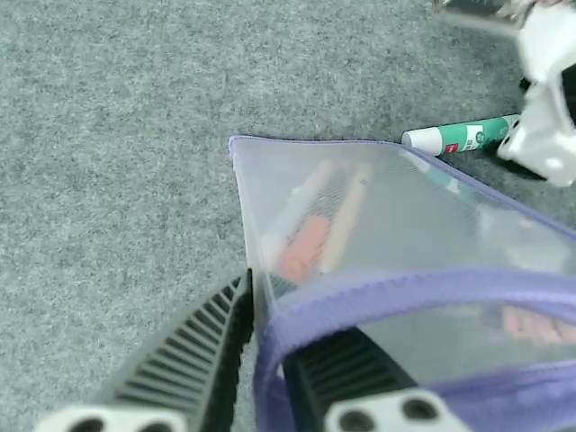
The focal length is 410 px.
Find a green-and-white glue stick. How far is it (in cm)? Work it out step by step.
Position in the image: (472, 135)
Edges: (459, 124), (463, 150)
Size in the image = √((463 - 459)² + (150 - 124)²) = 26 px
Actual size ≈ 1.8 cm
Depth = focal length × actual size / size in the image = 410 × 1.8 / 26 = 28.4 cm
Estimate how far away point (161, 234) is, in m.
0.278
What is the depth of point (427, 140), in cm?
27.7
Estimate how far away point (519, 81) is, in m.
0.300
